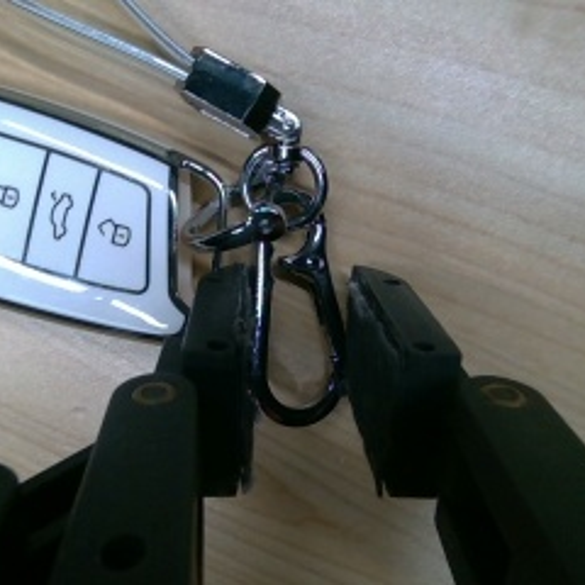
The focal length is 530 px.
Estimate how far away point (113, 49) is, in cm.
11.0
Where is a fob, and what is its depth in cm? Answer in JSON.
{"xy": [30, 198], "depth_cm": 10.4}
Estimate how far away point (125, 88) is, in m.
0.111
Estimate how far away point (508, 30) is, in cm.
10.4
